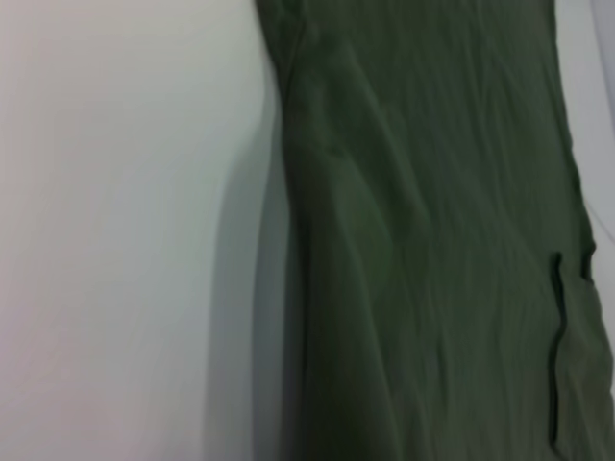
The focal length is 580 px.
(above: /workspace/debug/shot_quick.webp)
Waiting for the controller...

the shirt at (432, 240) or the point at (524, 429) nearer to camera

shirt at (432, 240)

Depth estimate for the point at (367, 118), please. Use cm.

26.5

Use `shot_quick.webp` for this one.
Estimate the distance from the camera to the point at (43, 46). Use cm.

15.7

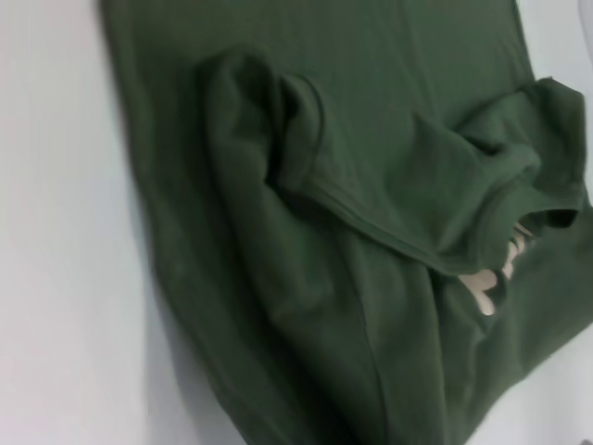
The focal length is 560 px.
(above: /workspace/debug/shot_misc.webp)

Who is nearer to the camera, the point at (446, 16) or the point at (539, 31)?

point at (446, 16)

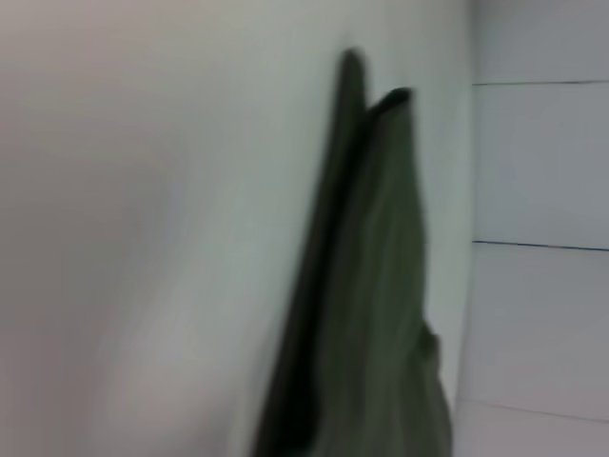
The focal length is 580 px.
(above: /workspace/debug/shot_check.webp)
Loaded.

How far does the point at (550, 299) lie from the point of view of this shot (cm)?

115.4

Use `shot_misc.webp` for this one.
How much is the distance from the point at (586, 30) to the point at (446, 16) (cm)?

53.9

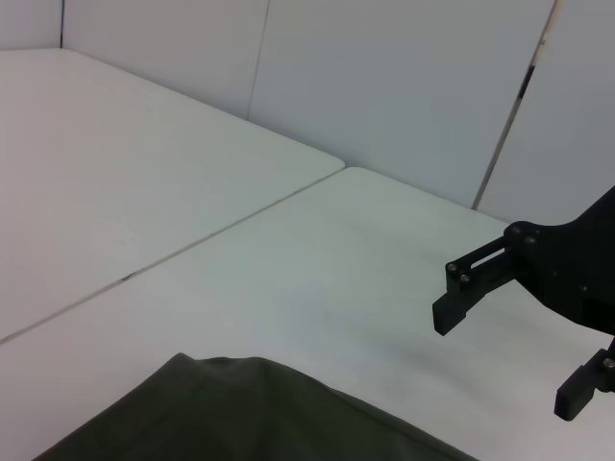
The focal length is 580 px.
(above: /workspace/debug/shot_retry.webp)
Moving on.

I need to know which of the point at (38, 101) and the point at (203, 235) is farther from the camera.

point at (38, 101)

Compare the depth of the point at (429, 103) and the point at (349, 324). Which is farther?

point at (429, 103)

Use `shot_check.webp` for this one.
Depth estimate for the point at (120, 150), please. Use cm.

12.9

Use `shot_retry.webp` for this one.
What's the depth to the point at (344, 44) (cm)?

82.7

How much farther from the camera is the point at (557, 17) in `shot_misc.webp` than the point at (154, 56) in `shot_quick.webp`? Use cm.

59.0

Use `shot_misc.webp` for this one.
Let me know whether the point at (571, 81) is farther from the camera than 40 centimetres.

yes

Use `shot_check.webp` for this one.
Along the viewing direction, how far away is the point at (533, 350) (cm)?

108.7

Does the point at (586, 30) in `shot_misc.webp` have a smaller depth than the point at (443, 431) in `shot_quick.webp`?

no

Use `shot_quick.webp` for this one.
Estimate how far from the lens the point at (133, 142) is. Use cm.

17.6

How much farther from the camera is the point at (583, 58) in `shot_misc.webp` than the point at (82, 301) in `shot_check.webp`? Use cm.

74.2

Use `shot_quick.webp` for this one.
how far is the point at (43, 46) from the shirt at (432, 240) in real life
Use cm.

21.7

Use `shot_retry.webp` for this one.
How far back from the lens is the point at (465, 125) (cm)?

79.1

